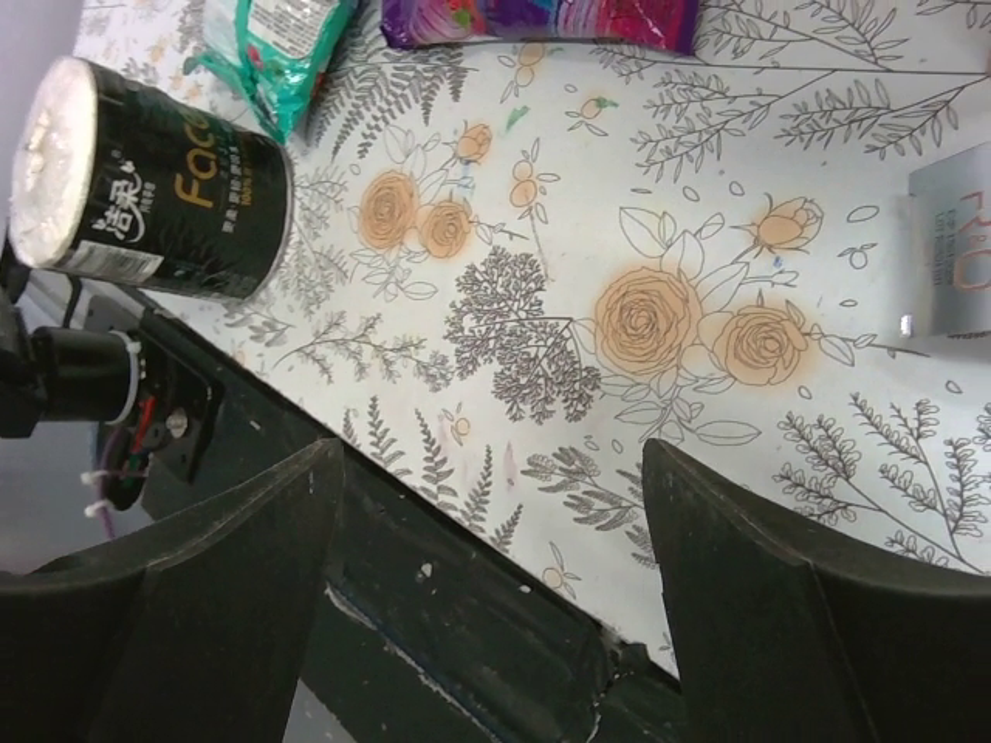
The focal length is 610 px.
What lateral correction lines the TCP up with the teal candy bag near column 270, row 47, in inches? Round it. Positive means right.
-5
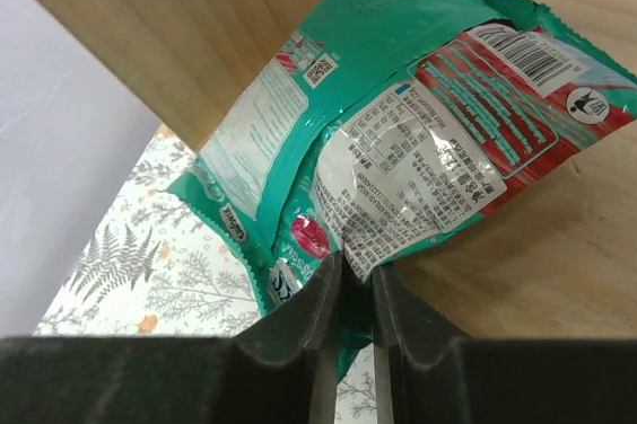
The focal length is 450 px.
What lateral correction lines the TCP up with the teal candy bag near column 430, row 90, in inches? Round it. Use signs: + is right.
1
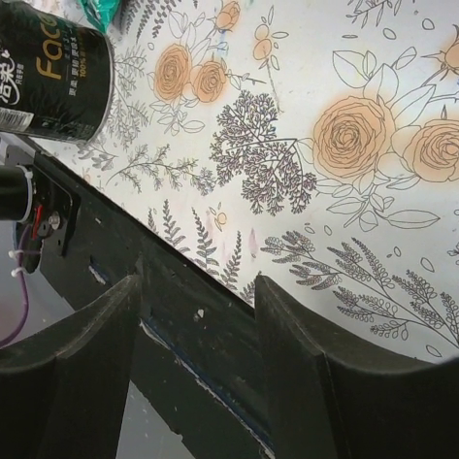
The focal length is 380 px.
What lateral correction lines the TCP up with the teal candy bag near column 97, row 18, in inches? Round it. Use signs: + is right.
-3
